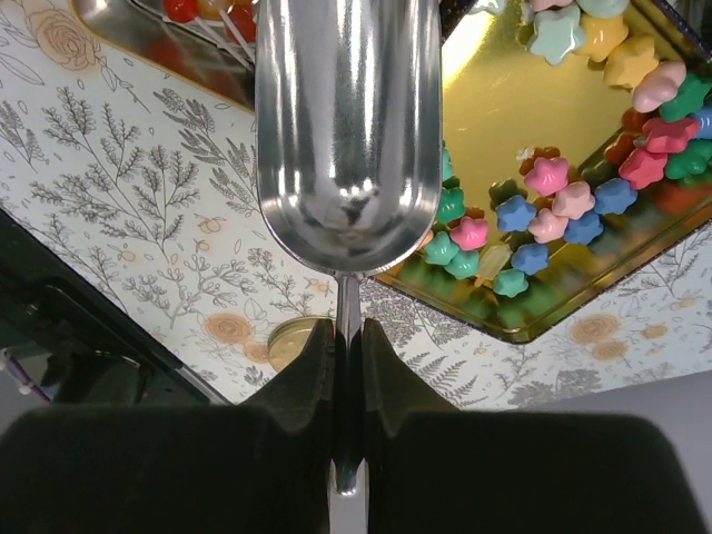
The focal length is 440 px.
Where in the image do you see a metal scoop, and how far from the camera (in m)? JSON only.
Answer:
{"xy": [346, 134], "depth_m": 0.120}

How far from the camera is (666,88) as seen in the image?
19.9cm

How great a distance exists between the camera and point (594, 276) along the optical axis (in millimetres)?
265

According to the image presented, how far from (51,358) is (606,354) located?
0.492m

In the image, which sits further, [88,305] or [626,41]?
[88,305]

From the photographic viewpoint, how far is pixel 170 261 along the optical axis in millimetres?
304

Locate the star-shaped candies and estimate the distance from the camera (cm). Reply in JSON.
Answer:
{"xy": [556, 200], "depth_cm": 25.3}

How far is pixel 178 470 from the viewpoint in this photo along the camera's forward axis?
3.2 cm

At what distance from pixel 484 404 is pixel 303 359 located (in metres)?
0.393

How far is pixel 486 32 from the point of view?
20.0 cm

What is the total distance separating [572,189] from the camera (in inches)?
9.73

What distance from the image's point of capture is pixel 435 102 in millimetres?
126

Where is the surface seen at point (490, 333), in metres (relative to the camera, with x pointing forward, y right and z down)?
(0.276, 0.085, 0.039)

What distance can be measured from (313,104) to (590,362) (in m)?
0.382

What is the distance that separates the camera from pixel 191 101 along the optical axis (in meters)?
0.225

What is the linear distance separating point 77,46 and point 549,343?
38.4 cm

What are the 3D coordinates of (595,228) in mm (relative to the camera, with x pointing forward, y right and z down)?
(260, 143, -26)

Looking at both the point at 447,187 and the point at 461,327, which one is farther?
the point at 461,327

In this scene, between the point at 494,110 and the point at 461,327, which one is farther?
the point at 461,327
